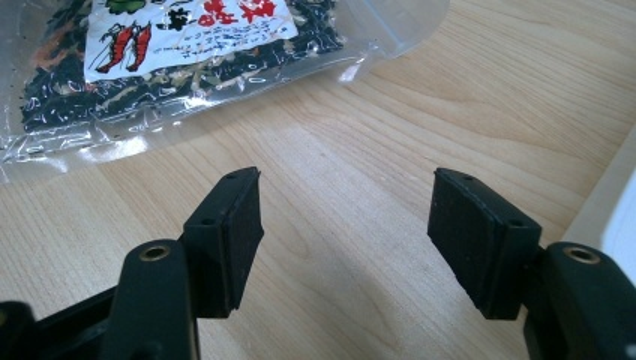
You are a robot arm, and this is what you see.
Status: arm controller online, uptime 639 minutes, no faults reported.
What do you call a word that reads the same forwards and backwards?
A palindrome
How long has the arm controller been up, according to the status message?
639 minutes
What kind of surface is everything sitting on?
A light wood-grain surface
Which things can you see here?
I can see a clear bag of dark dried food with a printed label, two black gripper fingers, and part of a white object at the right edge.
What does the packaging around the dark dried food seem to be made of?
It seems to be made of clear plastic.
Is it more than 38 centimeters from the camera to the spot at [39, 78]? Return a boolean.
false
